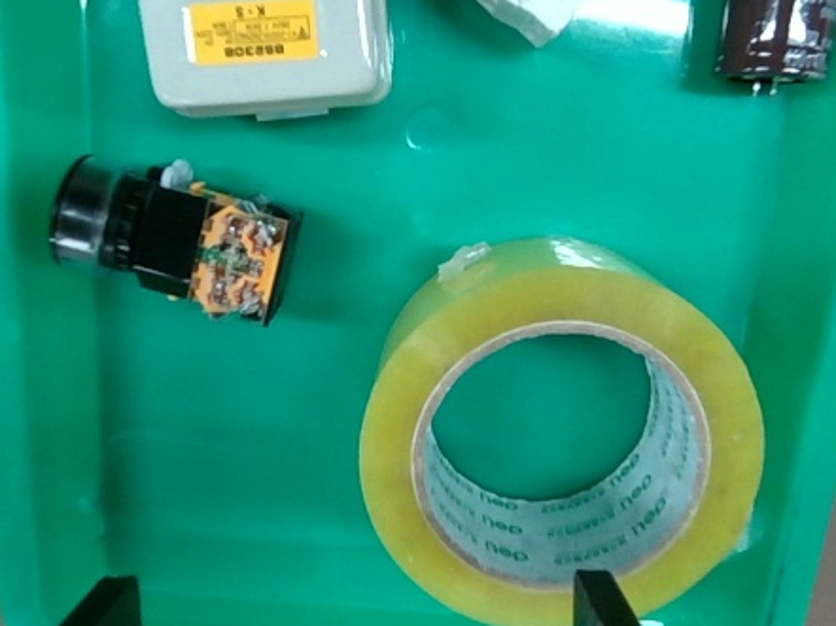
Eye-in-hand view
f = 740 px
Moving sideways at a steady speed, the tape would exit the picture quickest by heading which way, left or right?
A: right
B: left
A
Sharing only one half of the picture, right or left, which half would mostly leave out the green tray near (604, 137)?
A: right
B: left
B
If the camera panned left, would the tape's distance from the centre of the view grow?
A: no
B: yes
B
